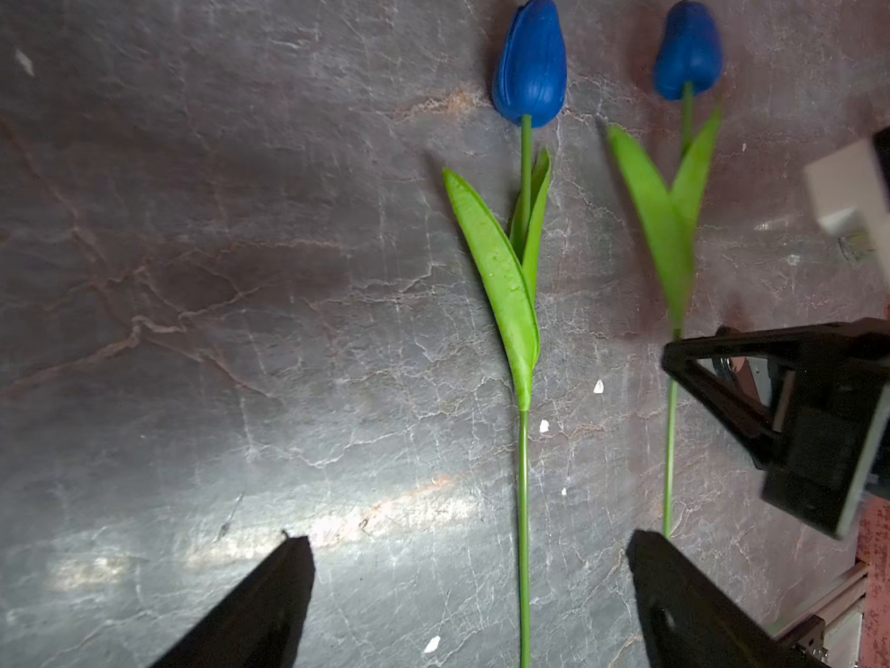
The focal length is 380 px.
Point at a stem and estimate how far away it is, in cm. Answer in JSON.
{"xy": [527, 120], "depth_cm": 17.9}
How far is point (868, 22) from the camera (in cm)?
44.4
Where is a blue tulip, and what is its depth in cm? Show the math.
Position in the image: (531, 73)
Endpoints: (498, 63), (565, 63)
Apparent span = 565 - 498 = 67 px
Actual span ≈ 3.0 cm
Distance from the camera = focal length × actual span / apparent span = 380 × 3.0 / 67 = 17.0 cm
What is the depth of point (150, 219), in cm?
12.2
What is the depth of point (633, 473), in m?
0.265
